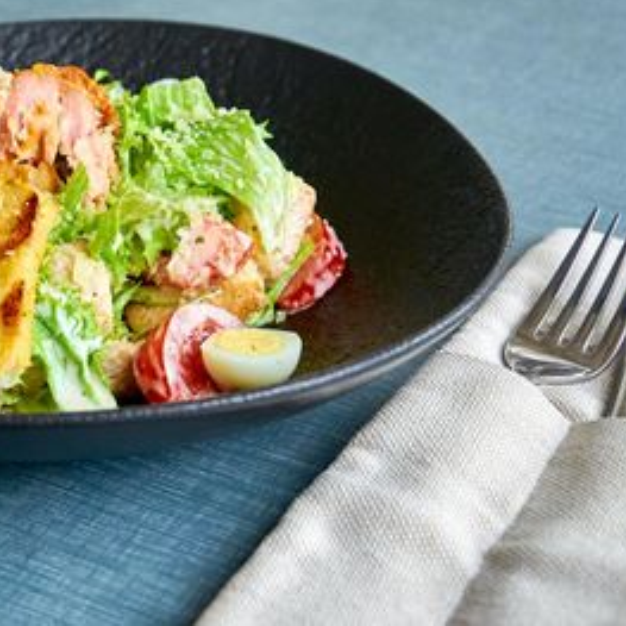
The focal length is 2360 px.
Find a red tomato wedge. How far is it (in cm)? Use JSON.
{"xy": [179, 353], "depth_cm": 56.0}
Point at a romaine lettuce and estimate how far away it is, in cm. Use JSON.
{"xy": [186, 172], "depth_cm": 60.7}
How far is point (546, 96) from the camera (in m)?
0.795
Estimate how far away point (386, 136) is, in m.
0.672
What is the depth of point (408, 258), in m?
0.614
